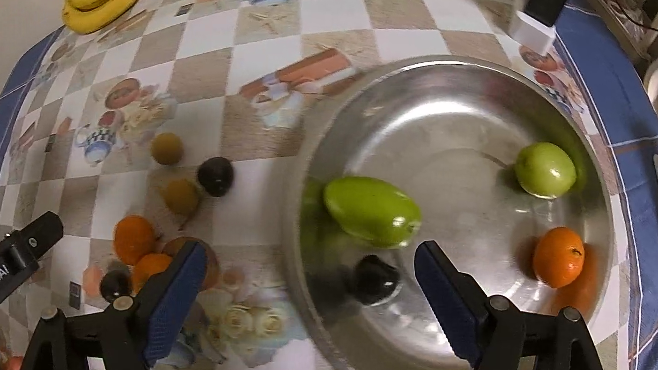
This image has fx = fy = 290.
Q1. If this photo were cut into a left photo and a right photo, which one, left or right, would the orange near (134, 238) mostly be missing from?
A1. right

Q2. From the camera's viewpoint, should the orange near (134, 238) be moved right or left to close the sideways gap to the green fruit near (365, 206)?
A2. right

